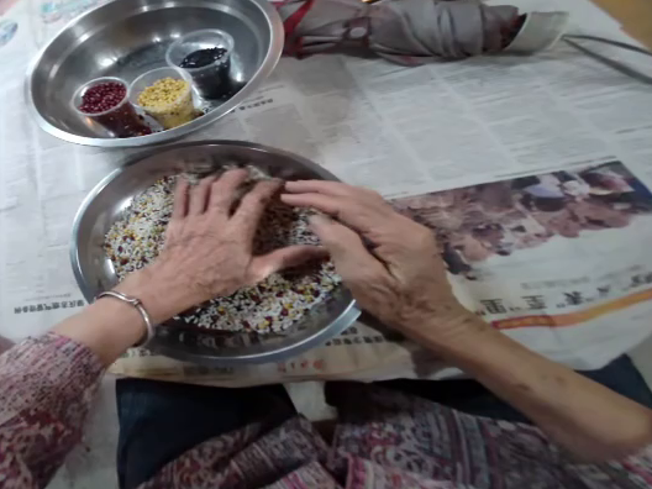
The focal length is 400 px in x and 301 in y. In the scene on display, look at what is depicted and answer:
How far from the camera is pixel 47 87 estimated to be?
0.345m

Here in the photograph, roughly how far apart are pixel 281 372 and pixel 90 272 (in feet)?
0.592

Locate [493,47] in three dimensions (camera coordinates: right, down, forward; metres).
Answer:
(0.133, -0.221, 0.423)

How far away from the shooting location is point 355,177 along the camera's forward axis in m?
0.408

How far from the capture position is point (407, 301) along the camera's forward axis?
32.0 centimetres

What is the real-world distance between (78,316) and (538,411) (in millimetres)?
276

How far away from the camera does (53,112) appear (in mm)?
355

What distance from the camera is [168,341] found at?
381 mm

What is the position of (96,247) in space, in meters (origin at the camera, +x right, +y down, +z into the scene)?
(-0.193, 0.016, 0.344)

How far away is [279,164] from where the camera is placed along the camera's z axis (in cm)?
40.6

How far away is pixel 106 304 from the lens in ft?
0.927

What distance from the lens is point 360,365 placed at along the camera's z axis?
0.376 meters

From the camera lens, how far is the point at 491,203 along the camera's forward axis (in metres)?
0.413

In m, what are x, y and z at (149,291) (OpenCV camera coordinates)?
(-0.120, 0.054, 0.299)

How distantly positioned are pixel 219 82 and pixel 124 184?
0.573ft

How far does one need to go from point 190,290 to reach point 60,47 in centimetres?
37.6

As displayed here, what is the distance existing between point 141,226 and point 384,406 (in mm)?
267

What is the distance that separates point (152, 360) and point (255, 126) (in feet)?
1.010
